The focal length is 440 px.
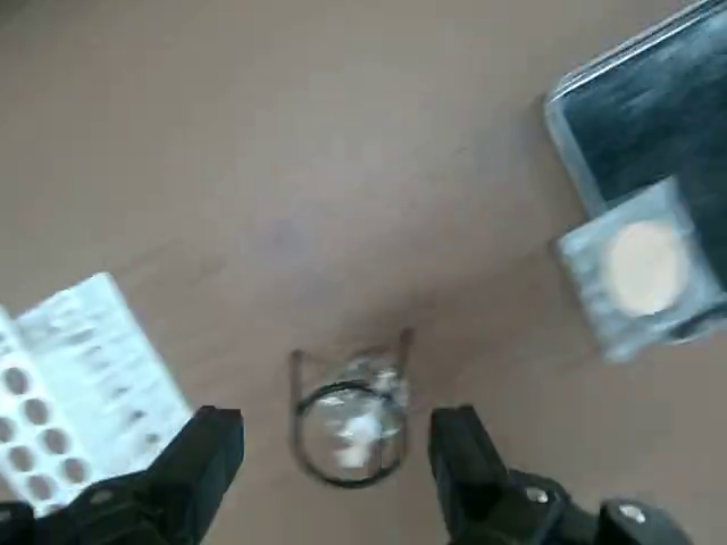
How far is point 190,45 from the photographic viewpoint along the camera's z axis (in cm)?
39.0

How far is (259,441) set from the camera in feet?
1.46

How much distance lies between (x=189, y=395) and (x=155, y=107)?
0.28m

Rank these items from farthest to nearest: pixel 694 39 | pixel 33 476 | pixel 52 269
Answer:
pixel 52 269
pixel 694 39
pixel 33 476

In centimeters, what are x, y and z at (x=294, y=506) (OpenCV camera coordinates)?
(-7.5, 23.9, 45.4)

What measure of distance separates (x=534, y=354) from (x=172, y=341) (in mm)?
354

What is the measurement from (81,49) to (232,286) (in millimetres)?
252

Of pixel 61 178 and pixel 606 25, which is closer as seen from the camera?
pixel 606 25

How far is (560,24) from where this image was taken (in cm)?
37.9

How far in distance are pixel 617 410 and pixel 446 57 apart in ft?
1.22

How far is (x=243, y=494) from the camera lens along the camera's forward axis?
0.45 metres

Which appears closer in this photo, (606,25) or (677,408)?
(606,25)

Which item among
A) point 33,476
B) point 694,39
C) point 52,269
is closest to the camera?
point 33,476

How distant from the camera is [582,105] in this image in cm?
38.8

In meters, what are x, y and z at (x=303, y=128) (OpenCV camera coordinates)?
(-0.057, -0.135, 0.398)

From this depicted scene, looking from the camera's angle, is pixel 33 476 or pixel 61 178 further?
pixel 61 178

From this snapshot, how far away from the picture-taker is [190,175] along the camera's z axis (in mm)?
407

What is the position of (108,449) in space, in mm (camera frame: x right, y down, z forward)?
(-229, 153, 386)

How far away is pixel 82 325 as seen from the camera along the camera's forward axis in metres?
0.42

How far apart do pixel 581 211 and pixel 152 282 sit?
409mm

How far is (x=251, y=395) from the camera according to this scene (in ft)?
1.43

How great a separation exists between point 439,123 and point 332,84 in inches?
4.00

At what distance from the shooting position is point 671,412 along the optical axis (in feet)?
1.41
